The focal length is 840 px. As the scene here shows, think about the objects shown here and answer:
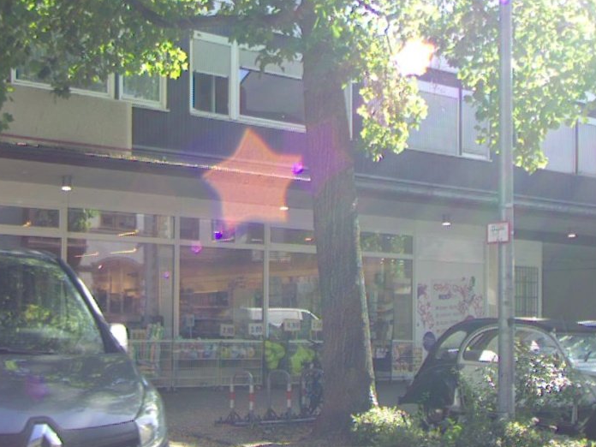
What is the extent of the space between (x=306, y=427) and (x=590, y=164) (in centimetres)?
1722

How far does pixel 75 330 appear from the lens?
4806 mm

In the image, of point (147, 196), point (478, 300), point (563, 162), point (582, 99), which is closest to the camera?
point (582, 99)

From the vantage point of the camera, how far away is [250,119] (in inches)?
677

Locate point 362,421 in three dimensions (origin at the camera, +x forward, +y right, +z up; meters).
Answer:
(9.45, 0.68, -2.10)

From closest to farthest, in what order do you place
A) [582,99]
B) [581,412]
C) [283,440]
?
1. [283,440]
2. [581,412]
3. [582,99]

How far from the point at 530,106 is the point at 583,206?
13882mm

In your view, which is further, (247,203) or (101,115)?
(247,203)

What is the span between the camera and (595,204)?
25.0 meters

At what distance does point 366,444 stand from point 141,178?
7.05 metres

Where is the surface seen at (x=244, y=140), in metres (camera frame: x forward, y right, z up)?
(16.88, -1.09, 1.56)

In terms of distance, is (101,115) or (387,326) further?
(387,326)

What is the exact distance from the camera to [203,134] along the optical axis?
53.5 ft

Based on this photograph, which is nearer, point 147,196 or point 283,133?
point 147,196

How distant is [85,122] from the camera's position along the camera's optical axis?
487 inches

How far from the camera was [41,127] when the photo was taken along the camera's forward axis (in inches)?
469

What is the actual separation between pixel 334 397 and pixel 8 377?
6.25 m

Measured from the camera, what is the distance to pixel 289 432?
1009 cm

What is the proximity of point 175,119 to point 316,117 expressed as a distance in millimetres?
6272

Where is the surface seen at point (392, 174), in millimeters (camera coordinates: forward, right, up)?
(19764, 1996, 1033)

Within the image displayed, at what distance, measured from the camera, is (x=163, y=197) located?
614 inches

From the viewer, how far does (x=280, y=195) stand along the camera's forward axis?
53.0ft

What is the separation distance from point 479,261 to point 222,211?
772 centimetres
